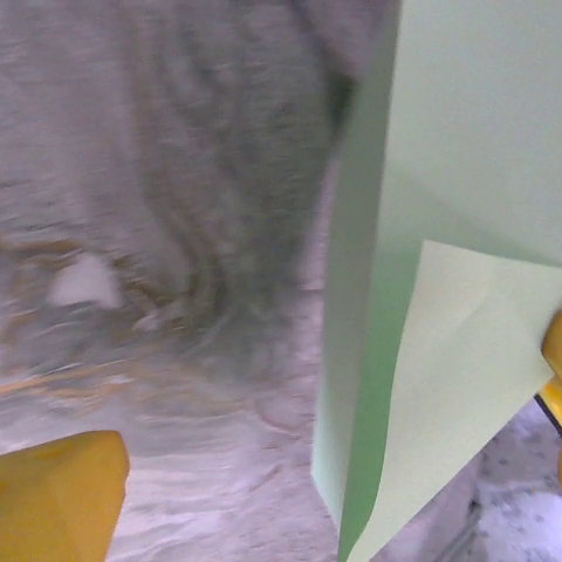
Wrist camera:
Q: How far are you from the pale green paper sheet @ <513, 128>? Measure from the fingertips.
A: About 10.2 cm.
